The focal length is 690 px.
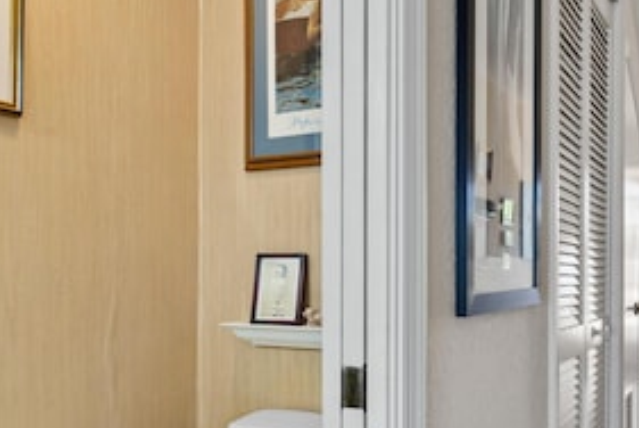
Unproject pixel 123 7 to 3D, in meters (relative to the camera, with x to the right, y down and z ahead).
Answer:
(-0.58, -0.63, 2.28)

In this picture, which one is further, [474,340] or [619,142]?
[619,142]

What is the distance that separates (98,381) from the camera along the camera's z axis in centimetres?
213

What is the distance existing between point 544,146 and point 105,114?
1.35m

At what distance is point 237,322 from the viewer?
233cm

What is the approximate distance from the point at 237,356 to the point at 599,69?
1.52m

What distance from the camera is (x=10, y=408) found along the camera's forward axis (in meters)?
1.93

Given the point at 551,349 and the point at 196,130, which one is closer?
the point at 551,349

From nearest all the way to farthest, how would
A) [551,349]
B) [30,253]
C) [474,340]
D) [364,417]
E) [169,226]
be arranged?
[364,417] → [474,340] → [551,349] → [30,253] → [169,226]

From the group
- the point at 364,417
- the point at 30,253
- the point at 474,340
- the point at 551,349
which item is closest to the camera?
the point at 364,417

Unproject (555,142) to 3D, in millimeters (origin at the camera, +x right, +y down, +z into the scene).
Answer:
(557, -167, 1566)

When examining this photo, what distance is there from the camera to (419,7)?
0.98 m

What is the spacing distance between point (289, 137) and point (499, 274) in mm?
1163

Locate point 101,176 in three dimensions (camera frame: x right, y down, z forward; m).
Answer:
(-0.63, -0.11, 2.19)

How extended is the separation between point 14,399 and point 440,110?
1475 millimetres

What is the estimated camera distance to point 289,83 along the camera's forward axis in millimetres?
2243

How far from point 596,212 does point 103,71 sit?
159 centimetres

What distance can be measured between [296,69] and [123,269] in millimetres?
819

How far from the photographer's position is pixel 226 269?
2.38 meters

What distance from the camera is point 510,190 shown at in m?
1.26

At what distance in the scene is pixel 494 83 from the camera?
1184 millimetres

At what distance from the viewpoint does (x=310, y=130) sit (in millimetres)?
2188
